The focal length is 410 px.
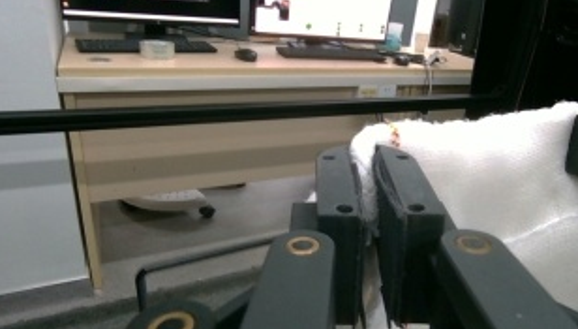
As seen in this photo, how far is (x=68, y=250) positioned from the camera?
4.259 ft

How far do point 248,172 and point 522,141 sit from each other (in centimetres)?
134.6

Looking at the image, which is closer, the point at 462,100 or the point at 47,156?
the point at 47,156

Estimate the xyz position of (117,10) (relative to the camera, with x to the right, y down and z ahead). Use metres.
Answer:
(-0.593, -0.535, 1.449)

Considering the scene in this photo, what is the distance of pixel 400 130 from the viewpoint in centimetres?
12.9

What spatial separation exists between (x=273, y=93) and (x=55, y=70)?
23.90 inches

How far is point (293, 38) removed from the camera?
1.700 metres

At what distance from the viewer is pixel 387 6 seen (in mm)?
1719

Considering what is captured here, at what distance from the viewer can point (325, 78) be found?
1401mm

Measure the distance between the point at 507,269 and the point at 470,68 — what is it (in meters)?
1.811

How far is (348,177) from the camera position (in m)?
0.095

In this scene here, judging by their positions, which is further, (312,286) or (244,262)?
(244,262)

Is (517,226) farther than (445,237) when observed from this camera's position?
Yes

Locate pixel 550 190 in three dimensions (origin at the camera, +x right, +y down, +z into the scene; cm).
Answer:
(10.5, 1.1, 15.5)

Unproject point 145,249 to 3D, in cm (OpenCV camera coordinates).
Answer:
(-55.2, 32.7, 162.8)

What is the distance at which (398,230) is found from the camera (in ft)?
0.257

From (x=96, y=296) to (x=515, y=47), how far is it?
5.255 ft

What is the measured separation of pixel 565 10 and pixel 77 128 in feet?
4.729

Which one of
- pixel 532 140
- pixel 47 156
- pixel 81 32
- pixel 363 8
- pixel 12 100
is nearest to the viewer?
pixel 532 140

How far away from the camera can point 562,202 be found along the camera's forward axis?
0.507ft

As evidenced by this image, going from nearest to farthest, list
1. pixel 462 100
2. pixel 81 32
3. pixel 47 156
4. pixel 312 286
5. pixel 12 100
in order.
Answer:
1. pixel 312 286
2. pixel 12 100
3. pixel 47 156
4. pixel 462 100
5. pixel 81 32

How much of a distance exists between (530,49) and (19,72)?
147.7 centimetres

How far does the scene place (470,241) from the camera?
0.068 m
